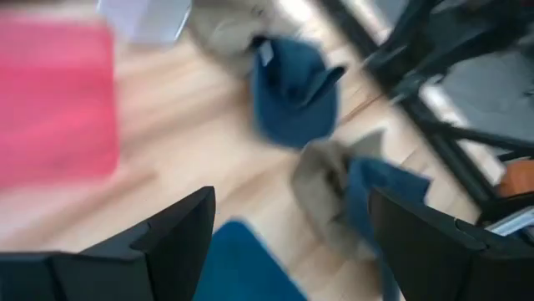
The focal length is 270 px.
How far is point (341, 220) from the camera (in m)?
0.41
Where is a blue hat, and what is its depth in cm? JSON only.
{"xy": [294, 82], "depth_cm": 46.3}
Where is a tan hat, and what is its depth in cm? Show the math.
Position in the image: (319, 180)
Edges: (330, 247), (338, 142)
Size in pixels = √((338 - 330)² + (247 - 142)²) = 105 px
True size ≈ 16.1 cm
Distance from the camera = focal length · true size / size in pixels = 270 · 16.1 / 105 = 41.4 cm
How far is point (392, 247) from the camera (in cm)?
9.0
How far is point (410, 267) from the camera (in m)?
0.08
